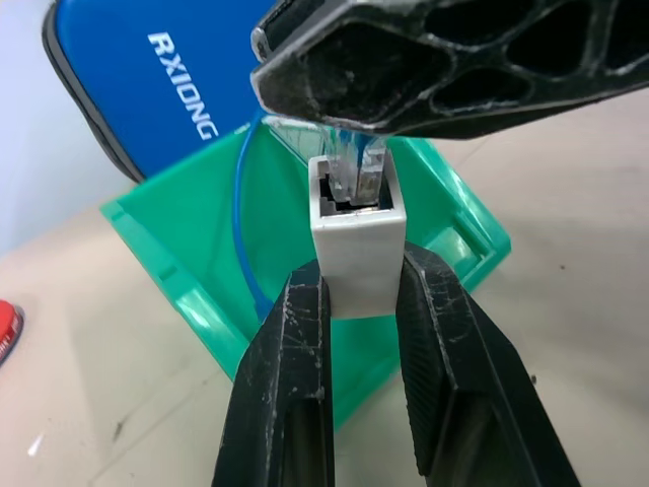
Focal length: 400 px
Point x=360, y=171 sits 72 millimetres from the camera.
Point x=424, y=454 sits 64 millimetres from the camera.
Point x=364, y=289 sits 88 millimetres from the camera.
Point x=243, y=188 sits 253 millimetres from the camera.
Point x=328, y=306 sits 76 millimetres from the camera.
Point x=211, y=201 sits 245 millimetres from the camera.
